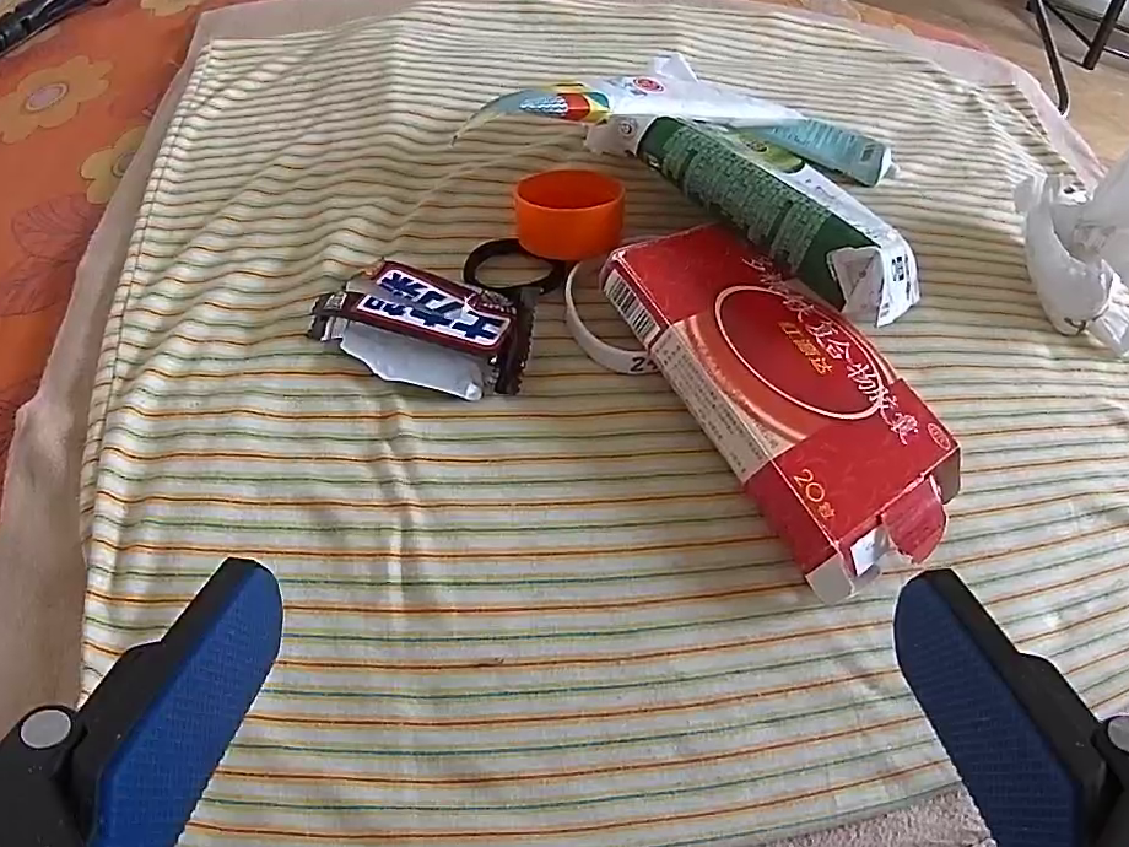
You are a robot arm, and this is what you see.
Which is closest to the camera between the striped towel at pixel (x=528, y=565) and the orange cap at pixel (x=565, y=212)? The striped towel, it seems.
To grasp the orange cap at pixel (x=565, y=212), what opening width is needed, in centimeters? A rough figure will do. Close to 4 cm.
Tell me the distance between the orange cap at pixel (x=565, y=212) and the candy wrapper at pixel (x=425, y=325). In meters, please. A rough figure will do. It's about 0.07 m.
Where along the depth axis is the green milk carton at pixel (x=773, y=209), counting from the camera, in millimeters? Roughly 280 mm.
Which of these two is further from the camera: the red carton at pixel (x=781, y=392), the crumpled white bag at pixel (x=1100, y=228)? The crumpled white bag sits farther back.
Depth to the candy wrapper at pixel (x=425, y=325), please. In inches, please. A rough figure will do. The candy wrapper at pixel (x=425, y=325) sits about 11 in away.
